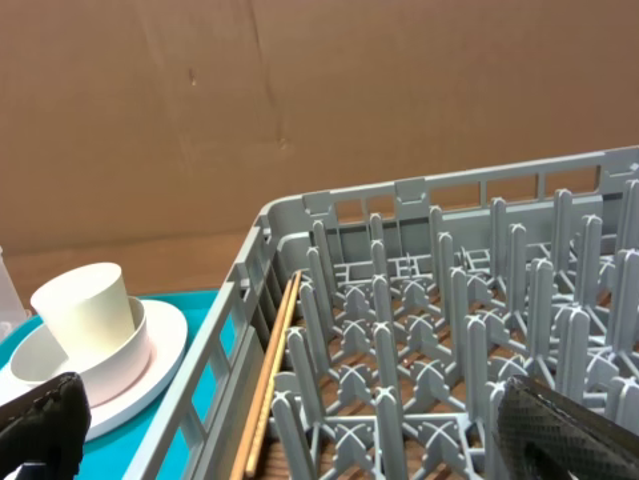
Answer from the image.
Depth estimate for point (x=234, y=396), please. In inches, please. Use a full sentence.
Point (x=234, y=396) sits 11.1in from the camera.
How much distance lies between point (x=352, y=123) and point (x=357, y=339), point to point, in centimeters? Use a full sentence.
The distance from point (x=352, y=123) to point (x=357, y=339) is 32.0cm.
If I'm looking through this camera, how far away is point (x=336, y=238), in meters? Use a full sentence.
The distance between the lens and point (x=336, y=238) is 0.465m.
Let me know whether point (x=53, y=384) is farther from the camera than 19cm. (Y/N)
N
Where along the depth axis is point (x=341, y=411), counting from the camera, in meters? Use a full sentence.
From the viewpoint of this photo, point (x=341, y=411) is 0.306m away.
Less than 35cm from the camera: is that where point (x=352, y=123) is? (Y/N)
N
